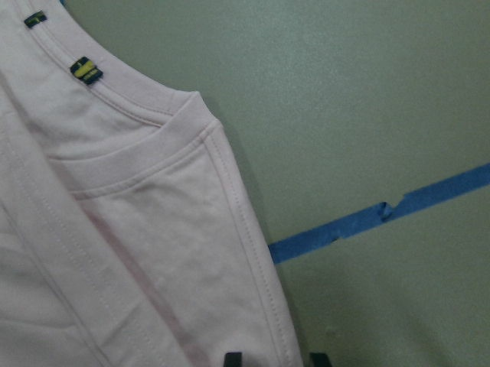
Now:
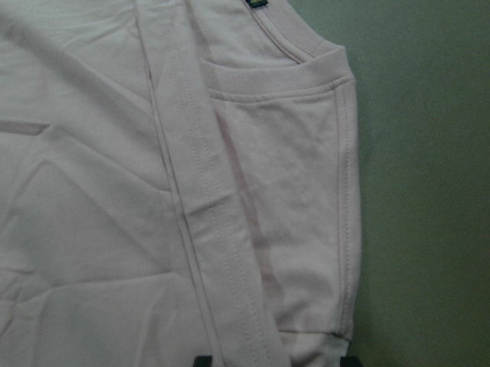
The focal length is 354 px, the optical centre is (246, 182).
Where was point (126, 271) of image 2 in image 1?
out of view
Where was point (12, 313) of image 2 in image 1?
out of view
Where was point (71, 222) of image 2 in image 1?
out of view
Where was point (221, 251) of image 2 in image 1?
out of view
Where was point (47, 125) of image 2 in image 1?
out of view
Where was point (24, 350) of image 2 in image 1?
out of view
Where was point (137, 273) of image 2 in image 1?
out of view
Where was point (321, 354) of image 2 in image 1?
out of view
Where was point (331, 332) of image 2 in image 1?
out of view
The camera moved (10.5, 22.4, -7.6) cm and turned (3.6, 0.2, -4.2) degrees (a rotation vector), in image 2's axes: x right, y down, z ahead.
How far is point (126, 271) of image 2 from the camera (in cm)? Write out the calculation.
Same point in image 1: out of view, so can't triangulate
Depth by eye ≈ 17.0 cm
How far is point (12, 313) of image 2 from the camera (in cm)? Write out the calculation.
Same point in image 1: out of view, so can't triangulate
Depth by eye ≈ 16.5 cm
